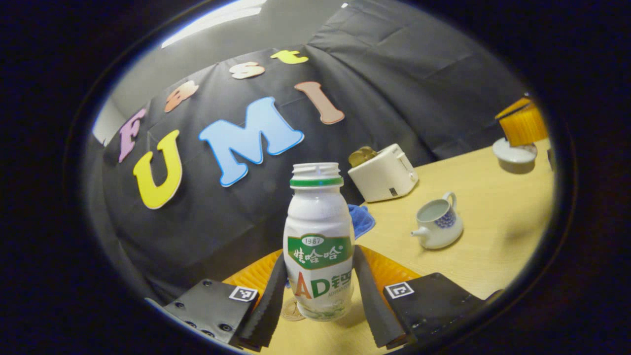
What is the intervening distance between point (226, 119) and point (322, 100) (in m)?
0.47

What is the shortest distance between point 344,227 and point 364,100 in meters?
0.87

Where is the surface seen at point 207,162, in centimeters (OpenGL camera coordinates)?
(-43.2, 8.0, -50.9)

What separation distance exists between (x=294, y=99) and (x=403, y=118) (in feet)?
1.82

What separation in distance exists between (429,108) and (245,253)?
41.27 inches

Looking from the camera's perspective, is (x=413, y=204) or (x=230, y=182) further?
(x=230, y=182)

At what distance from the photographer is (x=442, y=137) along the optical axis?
0.53 m

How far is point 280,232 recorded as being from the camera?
533 mm

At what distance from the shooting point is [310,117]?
2.148 ft

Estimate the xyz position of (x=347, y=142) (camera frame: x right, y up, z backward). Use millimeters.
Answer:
(136, 193, -673)

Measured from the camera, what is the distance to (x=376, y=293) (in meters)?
0.07

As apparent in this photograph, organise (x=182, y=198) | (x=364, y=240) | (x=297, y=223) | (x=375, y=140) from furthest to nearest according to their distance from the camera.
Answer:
1. (x=375, y=140)
2. (x=182, y=198)
3. (x=364, y=240)
4. (x=297, y=223)

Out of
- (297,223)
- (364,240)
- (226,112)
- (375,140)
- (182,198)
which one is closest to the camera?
(297,223)

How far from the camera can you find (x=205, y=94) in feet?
1.80

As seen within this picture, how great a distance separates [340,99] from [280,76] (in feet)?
1.22

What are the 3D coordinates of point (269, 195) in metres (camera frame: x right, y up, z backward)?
(-0.170, -0.060, -0.549)

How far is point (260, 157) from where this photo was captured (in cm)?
56.3

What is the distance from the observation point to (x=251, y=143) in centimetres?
56.4

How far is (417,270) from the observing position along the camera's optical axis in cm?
16.7

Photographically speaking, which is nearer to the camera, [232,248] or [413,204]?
[413,204]

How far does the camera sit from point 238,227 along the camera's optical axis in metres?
0.50

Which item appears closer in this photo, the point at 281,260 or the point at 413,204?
the point at 281,260

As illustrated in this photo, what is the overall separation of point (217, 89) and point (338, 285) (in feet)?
3.14
